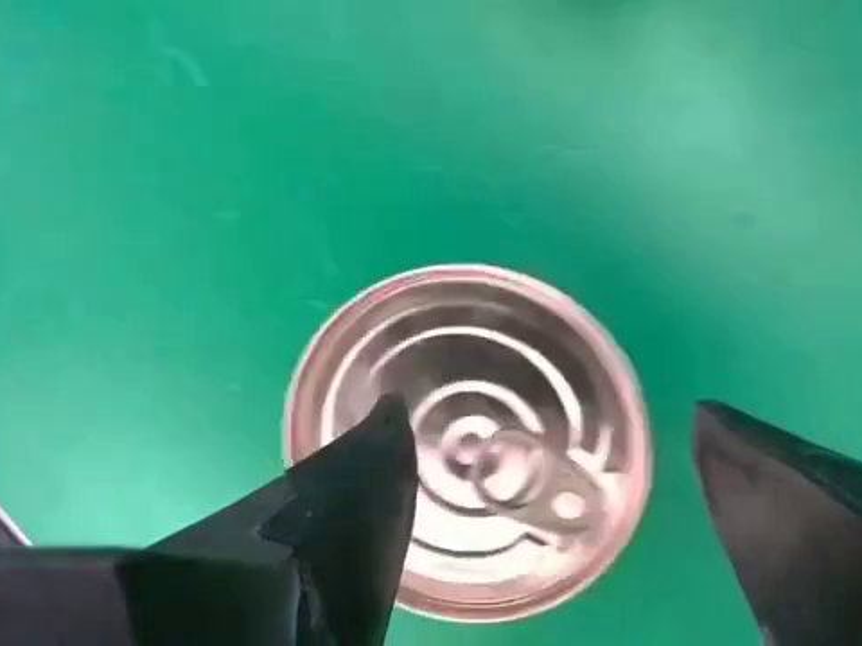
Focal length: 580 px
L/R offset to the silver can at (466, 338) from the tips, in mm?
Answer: 20 millimetres to the left.
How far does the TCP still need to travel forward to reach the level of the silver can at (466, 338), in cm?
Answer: Roughly 2.8 centimetres.
